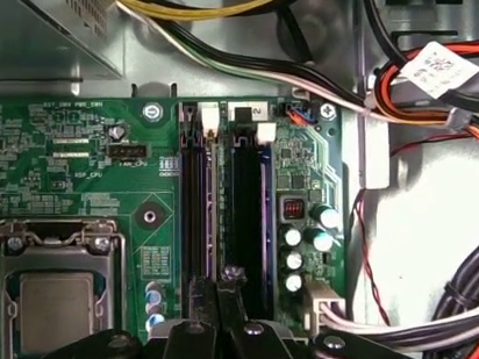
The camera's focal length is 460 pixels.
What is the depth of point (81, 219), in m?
0.190
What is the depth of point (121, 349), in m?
0.091
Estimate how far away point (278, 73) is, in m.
0.188
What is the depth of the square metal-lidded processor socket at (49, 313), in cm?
18.4
